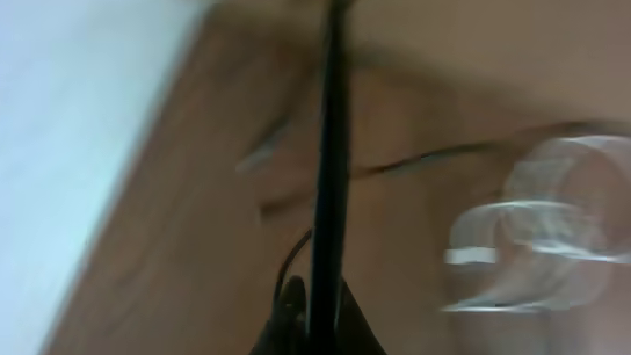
1. What's the camera depth reading for the spot at (x=412, y=107)?
40.4 centimeters.
2. Tell me the distance from the viewpoint to the spot at (x=418, y=288).
37.3 centimeters.
3. Can you see whether the spot at (x=559, y=252) or the spot at (x=336, y=174) is farther from the camera?
The spot at (x=336, y=174).
4. Depth reading at the spot at (x=398, y=147)?
40.1 centimeters.
5. Which is the more distant of the spot at (x=551, y=338) and the spot at (x=246, y=128)?
The spot at (x=246, y=128).
